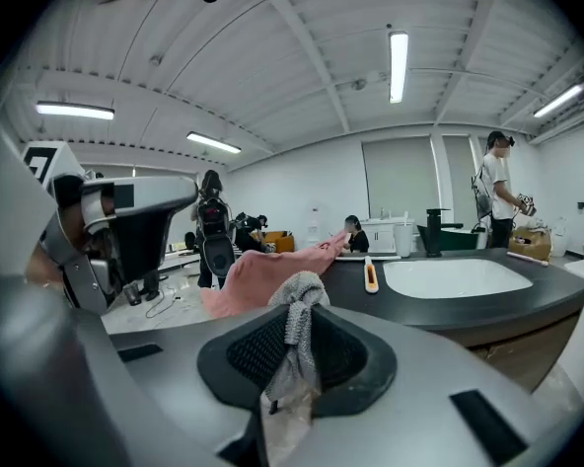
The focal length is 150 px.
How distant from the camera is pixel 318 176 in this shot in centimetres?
323.2

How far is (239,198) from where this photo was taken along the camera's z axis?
4.376 meters

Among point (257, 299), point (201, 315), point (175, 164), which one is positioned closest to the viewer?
point (257, 299)

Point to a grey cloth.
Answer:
[298,296]

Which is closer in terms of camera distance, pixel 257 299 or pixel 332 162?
pixel 257 299

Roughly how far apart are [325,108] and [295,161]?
1468mm

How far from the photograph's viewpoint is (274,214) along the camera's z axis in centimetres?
386.5

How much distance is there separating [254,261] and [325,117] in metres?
3.225

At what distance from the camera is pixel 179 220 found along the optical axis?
11.185 feet

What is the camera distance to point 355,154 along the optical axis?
2799 millimetres

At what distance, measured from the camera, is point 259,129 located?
2713 mm

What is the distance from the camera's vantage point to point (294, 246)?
3.647 meters

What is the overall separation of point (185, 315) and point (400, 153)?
445.6cm

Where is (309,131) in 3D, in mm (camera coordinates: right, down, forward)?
(365, -2294, 2941)

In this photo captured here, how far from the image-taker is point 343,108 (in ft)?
6.897

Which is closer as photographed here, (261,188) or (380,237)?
(380,237)

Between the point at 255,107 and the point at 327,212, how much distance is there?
2491 millimetres

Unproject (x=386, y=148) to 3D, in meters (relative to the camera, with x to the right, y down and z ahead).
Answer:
(1.977, -1.806, 2.539)
